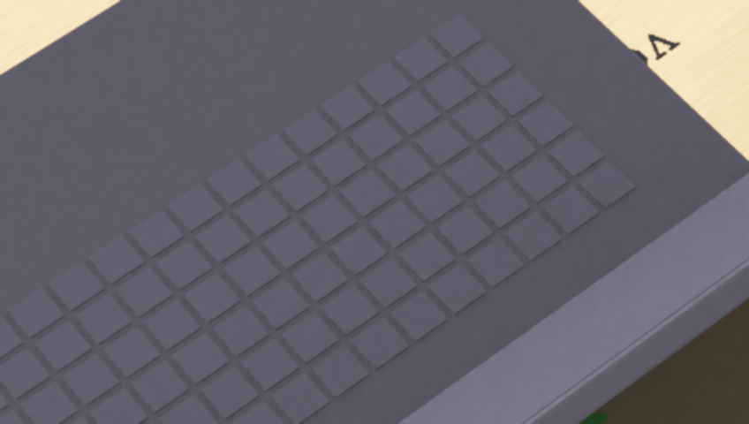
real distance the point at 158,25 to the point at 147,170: 7.3 centimetres
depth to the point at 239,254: 93.2 centimetres
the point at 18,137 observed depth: 96.7 centimetres
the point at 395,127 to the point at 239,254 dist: 8.5 centimetres
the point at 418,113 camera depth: 96.3 centimetres
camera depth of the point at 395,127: 96.1 centimetres
